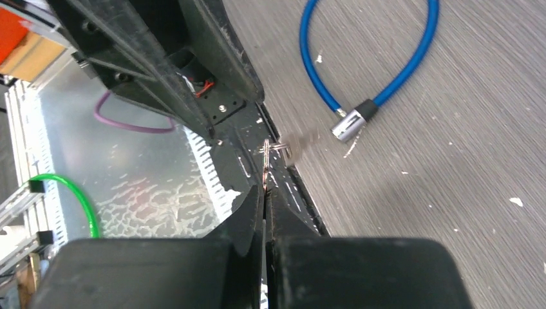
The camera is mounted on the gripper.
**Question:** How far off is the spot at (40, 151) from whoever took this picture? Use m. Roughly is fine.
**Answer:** ~0.63 meters

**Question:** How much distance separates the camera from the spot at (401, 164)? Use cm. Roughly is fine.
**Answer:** ~33 centimeters

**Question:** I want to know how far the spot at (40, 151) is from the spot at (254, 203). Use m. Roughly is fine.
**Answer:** ~0.73 meters

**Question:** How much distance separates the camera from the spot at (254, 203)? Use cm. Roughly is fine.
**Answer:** ~11 centimeters

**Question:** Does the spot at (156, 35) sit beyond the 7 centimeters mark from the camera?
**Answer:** yes

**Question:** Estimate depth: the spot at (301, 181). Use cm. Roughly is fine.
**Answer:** ~38 centimeters

